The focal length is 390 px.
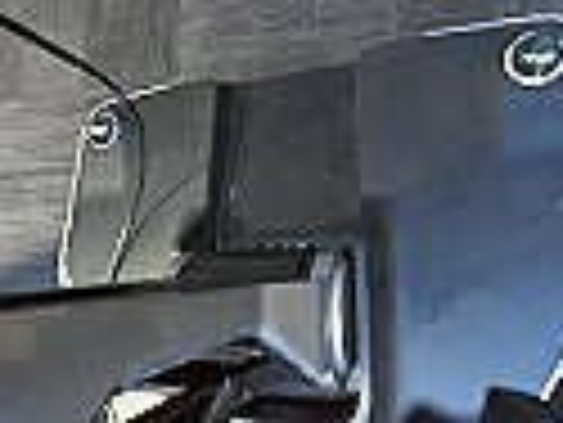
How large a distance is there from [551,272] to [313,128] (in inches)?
12.10

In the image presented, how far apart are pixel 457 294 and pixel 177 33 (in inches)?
32.06

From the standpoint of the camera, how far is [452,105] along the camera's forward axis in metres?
0.411

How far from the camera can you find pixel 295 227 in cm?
47.2

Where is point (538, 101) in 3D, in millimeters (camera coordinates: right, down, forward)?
(254, -109, 380)

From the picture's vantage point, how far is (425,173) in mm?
406

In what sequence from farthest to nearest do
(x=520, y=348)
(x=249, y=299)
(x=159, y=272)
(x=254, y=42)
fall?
(x=254, y=42), (x=159, y=272), (x=520, y=348), (x=249, y=299)

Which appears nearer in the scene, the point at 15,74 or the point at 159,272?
the point at 159,272

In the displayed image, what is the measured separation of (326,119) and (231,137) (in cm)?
13.4

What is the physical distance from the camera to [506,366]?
34.1cm

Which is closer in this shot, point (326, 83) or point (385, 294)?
point (385, 294)

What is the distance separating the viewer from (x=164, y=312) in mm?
170

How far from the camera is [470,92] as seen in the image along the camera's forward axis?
16.02 inches

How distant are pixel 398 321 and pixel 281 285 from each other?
16.8 cm

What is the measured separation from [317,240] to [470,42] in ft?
0.897

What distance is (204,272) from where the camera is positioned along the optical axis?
378mm

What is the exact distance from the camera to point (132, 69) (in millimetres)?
932

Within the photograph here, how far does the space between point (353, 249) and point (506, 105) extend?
21.5cm

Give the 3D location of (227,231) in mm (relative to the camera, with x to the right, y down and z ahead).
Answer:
(-68, 26, 502)

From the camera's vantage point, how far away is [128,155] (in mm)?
561

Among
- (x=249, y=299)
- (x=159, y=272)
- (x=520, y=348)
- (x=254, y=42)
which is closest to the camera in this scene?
(x=249, y=299)

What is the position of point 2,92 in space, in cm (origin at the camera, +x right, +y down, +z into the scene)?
(-72.6, -31.1, 104.6)

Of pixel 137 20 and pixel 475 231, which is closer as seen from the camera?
pixel 475 231
